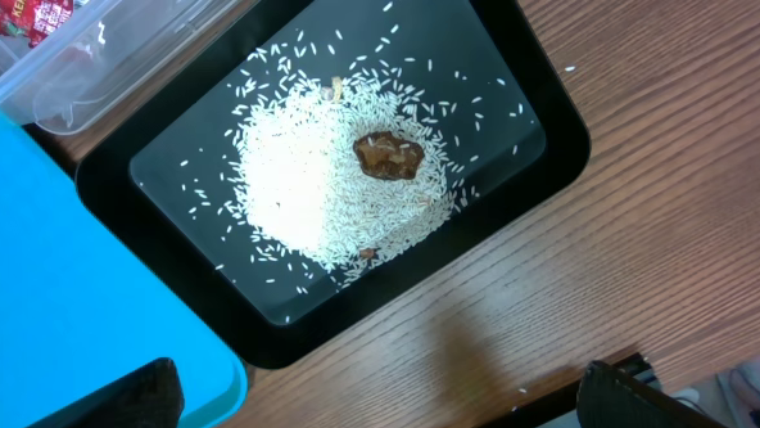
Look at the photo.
How far must the end effector move forward until its tips are level with the black tray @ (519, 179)? (Unit: centimeters)
21 centimetres
If the gripper were to line up with the black tray, would it shift left or right?
Right
